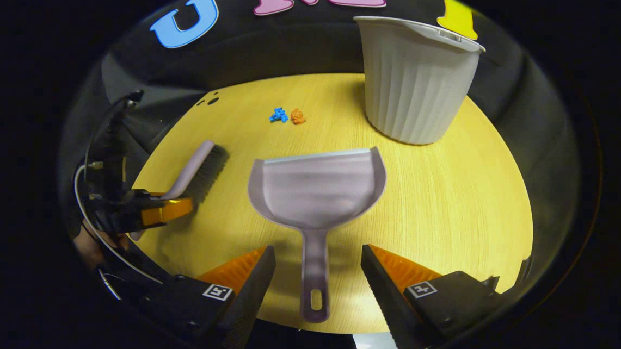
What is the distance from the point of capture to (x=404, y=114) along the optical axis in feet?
0.772

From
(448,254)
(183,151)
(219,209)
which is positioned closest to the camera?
(448,254)

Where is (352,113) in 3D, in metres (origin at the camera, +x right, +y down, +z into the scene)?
(0.093, -0.154, 0.361)

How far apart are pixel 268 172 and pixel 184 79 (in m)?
0.690

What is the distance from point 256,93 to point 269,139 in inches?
11.07

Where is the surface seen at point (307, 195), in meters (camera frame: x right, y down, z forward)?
(-0.004, 0.035, 0.258)

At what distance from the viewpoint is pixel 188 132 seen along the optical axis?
0.447 m

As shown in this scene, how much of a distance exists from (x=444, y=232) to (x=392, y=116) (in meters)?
0.229

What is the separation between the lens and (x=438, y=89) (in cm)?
16.4

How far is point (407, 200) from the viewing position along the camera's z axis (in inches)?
9.04

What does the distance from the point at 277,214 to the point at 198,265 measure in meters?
0.183

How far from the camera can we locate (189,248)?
0.232m

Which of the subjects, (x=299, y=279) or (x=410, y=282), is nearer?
(x=410, y=282)

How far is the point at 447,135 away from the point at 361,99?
23.2 cm

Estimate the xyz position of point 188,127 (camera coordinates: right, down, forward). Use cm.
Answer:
(-41.9, -18.2, 46.9)

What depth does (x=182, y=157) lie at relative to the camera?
38.2 centimetres

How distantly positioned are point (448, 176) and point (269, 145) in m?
0.346

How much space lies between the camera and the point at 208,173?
1.025 ft

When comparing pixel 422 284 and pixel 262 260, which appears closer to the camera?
pixel 422 284

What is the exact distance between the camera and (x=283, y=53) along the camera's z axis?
428 millimetres

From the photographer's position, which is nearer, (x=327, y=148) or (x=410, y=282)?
(x=410, y=282)

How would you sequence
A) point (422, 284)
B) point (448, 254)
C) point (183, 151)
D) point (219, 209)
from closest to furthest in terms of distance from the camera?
point (422, 284) → point (448, 254) → point (219, 209) → point (183, 151)

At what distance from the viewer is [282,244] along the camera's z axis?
224 mm
